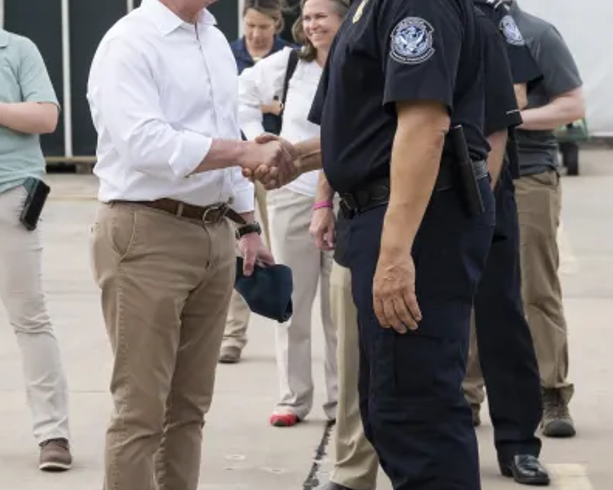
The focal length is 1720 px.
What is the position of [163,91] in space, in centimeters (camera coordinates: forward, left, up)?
(479, 40, 43)

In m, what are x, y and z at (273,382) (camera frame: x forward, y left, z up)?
(8.33, 0.16, -0.67)

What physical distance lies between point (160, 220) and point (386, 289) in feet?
2.59

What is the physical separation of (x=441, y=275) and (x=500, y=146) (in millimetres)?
1571

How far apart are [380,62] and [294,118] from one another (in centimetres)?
258

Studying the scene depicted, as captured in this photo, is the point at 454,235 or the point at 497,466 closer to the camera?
the point at 454,235

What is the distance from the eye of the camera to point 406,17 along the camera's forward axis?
429 centimetres

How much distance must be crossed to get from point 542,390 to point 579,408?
30.8 inches

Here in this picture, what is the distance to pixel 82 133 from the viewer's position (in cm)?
1820

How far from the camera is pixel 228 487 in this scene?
630 cm

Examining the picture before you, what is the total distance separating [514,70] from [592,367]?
8.30 feet

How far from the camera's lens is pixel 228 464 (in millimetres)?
6672

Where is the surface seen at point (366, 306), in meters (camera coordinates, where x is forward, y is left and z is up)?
(4.49, -0.16, -0.16)

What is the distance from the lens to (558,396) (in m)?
7.21

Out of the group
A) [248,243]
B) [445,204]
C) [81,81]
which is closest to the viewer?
[445,204]

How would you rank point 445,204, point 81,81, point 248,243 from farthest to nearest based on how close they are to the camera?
point 81,81, point 248,243, point 445,204

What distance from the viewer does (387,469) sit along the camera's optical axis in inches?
177

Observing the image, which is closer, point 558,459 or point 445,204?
point 445,204

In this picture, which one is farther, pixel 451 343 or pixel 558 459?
pixel 558 459

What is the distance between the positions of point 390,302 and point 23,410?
12.1ft

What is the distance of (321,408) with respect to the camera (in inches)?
305

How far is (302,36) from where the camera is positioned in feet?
22.9

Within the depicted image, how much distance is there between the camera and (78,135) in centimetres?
1821
